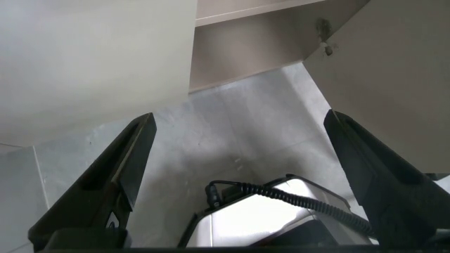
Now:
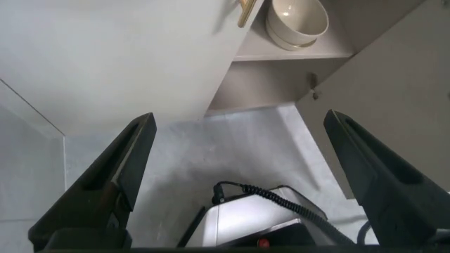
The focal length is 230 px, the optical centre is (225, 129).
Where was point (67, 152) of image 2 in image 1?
[39, 160]
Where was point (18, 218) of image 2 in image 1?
out of view
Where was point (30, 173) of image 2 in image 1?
out of view
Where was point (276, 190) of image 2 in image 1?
[283, 184]
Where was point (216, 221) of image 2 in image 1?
[210, 233]
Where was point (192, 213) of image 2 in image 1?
[192, 207]
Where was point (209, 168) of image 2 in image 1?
[206, 153]
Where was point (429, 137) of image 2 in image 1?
out of view
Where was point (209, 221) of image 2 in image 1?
[201, 233]
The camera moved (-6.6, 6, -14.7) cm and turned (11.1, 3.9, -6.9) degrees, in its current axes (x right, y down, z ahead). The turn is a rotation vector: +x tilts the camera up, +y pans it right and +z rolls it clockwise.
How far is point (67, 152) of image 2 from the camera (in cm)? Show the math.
In image 1: (39, 160)
Lens distortion: small
With the camera's turn undone = (39, 160) rotated by (-11.1, -3.9, 6.9) degrees = (-2, 184)
Shift in x = -2 - 67 = -69 px
Pixels from centre = -2 - 225 = -227 px
Depth = (focal length * move right - pixels from centre * move ahead) / shift = (230 * (-6.6) - (-227) * (-14.7)) / (-69) = (-1518 - 3336.9) / (-69) = -4854.9 / (-69) = 70.4 cm
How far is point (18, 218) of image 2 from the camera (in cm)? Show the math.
In image 1: out of view, so can't triangulate
Depth by eye ~ 43.6 cm
